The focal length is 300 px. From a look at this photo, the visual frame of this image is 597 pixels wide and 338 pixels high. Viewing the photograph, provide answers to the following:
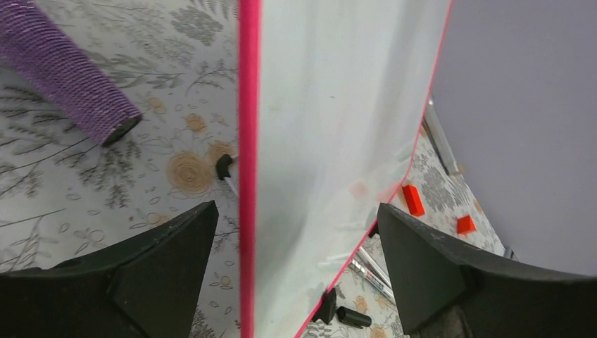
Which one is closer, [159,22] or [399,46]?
[399,46]

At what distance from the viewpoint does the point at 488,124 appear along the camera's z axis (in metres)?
0.750

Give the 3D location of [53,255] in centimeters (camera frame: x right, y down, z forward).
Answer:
(-14.2, 4.8, 17.3)

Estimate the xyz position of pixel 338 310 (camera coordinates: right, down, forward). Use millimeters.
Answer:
(38, 134, 293)

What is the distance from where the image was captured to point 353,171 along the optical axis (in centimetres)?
22.7

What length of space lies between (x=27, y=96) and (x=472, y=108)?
0.849 m

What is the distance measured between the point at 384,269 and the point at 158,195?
0.278 meters

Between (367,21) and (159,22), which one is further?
(159,22)

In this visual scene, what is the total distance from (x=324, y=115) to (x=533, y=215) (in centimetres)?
80.7

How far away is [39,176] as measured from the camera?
18.5cm

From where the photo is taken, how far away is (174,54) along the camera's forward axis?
1.002ft

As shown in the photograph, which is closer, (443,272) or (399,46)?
(443,272)

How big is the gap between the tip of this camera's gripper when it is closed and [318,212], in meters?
0.043

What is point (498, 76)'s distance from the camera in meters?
0.723

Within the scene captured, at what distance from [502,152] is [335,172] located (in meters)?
0.730

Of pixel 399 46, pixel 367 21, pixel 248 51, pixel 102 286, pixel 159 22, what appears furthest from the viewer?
pixel 159 22

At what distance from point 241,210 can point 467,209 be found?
71.0 cm

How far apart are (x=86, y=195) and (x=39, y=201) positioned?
0.024 metres

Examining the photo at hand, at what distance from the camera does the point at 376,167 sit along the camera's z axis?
0.292 metres

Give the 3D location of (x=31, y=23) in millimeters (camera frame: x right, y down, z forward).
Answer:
(-170, -94, 189)

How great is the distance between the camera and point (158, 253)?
91mm

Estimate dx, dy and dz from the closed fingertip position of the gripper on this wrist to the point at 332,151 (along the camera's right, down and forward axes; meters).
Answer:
(0.022, -0.031, 0.030)

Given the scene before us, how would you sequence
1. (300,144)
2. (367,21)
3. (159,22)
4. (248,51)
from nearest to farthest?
1. (248,51)
2. (300,144)
3. (367,21)
4. (159,22)

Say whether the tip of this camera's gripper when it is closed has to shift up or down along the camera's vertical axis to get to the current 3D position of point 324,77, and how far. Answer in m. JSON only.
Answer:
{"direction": "up", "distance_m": 0.063}

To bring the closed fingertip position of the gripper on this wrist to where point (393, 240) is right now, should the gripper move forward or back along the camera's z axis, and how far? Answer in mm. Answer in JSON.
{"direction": "back", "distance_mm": 23}

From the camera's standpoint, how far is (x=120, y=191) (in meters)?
0.213

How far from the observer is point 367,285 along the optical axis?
13.47 inches
